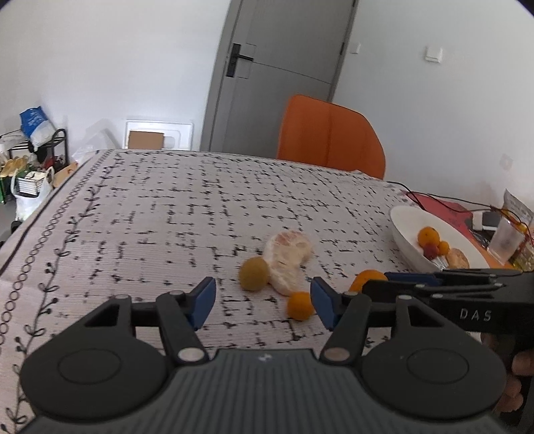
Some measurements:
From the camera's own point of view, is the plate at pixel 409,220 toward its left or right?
right

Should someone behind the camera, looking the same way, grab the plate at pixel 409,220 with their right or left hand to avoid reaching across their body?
right

